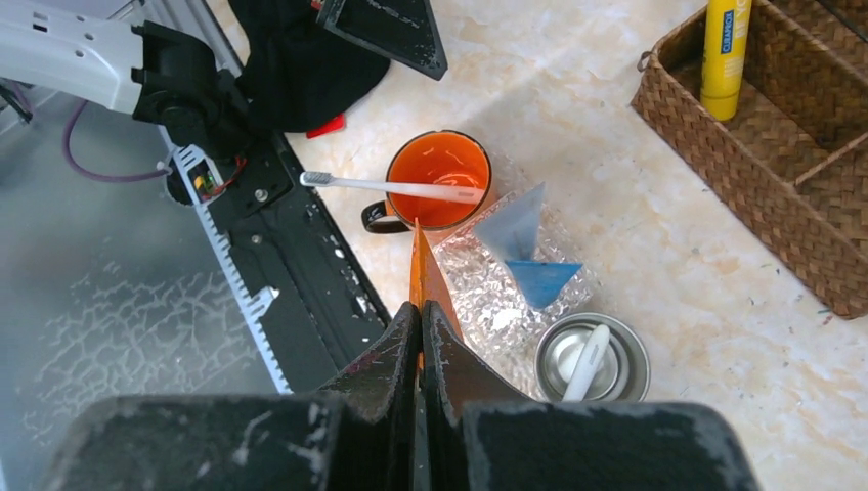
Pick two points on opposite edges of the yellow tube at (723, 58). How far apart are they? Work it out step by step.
True span: about 3.1 cm
Edges: (703, 56), (743, 61)
Span in pixels = sqrt((743 - 703)^2 + (61 - 56)^2) = 40 px
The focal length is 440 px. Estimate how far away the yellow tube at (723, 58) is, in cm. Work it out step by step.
Distance = focal length * true span / span in pixels = 440 * 3.1 / 40 = 34.1 cm
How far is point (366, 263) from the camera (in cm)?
45.9
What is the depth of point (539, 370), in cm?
31.7
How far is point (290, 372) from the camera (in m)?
0.45
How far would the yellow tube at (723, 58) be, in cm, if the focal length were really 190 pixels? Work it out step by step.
Distance = focal length * true span / span in pixels = 190 * 3.1 / 40 = 14.7 cm
